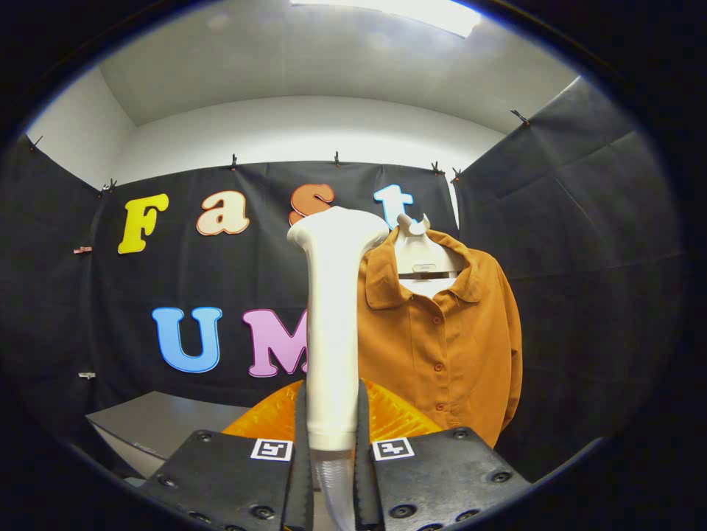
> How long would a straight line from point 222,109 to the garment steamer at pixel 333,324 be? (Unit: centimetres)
174.8 cm
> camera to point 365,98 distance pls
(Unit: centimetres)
135.2 cm
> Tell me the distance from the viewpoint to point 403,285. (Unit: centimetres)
40.9 cm
